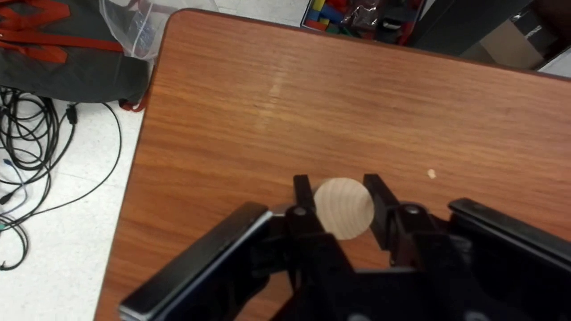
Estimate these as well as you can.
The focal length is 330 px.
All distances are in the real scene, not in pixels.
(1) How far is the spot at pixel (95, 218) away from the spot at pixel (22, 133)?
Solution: 36.9 centimeters
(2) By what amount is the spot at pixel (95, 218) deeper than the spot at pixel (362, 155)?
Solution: 84.1 centimeters
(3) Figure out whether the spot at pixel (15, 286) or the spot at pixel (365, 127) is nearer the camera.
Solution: the spot at pixel (365, 127)
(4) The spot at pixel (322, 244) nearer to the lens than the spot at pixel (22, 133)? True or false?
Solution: true
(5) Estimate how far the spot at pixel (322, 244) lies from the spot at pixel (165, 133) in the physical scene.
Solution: 16.4 centimeters
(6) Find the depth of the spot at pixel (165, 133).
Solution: 22.5 centimeters
